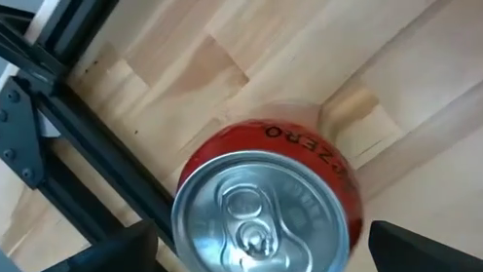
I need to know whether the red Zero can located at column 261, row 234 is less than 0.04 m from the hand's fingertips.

Yes.

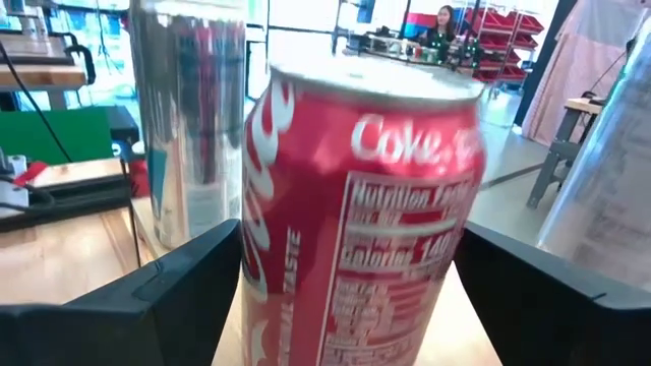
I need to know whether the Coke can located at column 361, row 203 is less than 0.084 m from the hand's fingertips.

Yes.

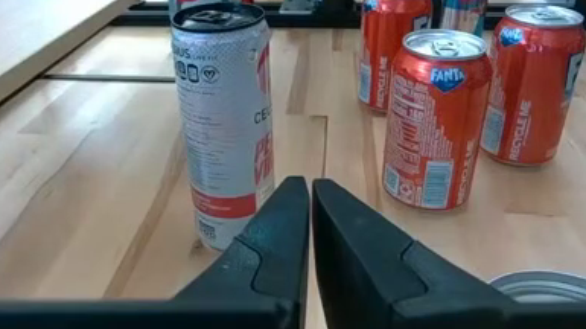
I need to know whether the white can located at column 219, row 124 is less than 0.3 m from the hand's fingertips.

Yes.

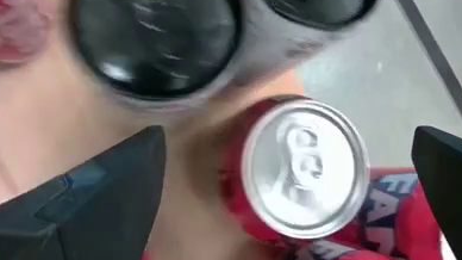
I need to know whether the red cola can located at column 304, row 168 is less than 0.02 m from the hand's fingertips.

No.

